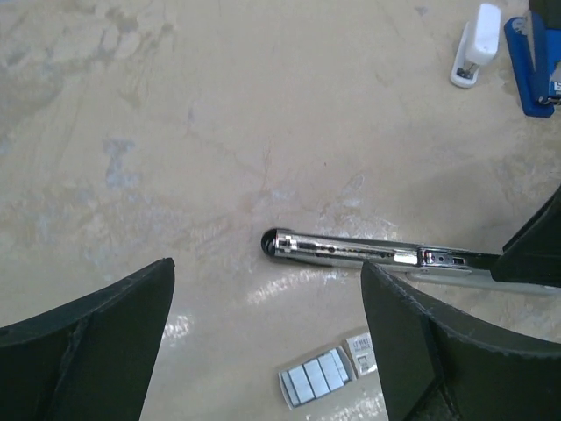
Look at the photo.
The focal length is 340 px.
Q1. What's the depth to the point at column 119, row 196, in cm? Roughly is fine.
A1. 33 centimetres

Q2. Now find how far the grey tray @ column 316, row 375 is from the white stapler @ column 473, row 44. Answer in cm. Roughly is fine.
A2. 37 centimetres

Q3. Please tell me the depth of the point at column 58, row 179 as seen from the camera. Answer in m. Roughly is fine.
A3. 0.33 metres

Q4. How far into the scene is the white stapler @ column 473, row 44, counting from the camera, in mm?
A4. 364 millimetres

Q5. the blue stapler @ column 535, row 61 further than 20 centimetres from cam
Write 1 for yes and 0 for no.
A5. 1

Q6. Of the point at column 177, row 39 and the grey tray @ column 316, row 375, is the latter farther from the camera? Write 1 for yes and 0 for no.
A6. 0

